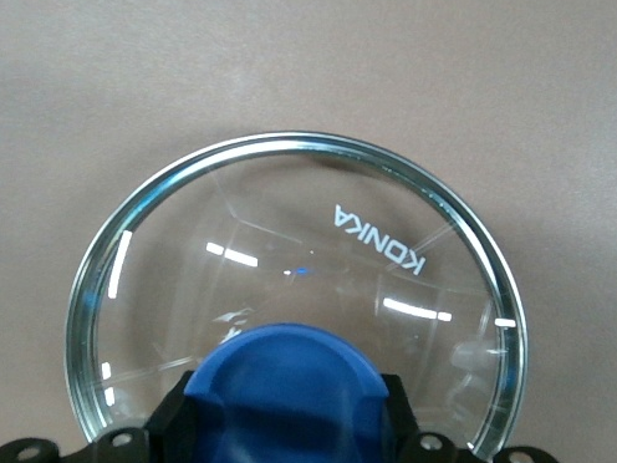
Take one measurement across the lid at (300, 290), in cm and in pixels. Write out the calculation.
True span ≈ 17.1 cm
Opposite edges: (76, 279), (519, 302)
Span in the image = sqrt((519 - 76)^2 + (302 - 279)^2) = 444 px
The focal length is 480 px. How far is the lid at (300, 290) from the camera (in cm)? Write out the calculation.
Depth = focal length * true span / span in the image = 480 * 17.1 / 444 = 18.5 cm
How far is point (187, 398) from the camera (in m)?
0.141
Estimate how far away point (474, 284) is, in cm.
19.9
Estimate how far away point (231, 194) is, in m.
0.199
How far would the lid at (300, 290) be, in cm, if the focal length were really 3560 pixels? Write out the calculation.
Depth = focal length * true span / span in the image = 3560 * 17.1 / 444 = 137.1 cm
